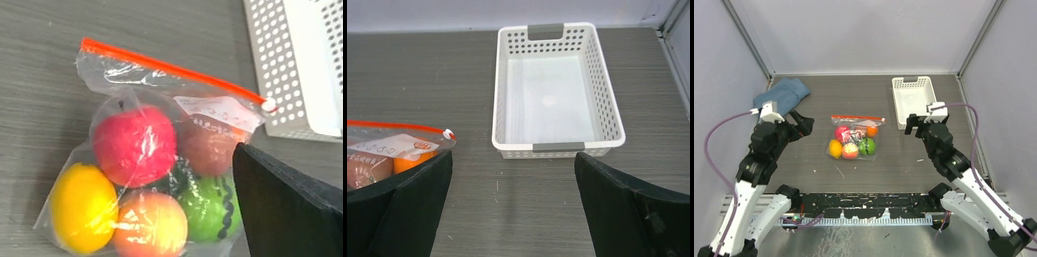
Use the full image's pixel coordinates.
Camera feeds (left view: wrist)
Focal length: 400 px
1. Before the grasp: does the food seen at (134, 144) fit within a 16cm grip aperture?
yep
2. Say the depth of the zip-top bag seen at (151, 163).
35.7cm
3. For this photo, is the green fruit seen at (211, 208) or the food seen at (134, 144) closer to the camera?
the food
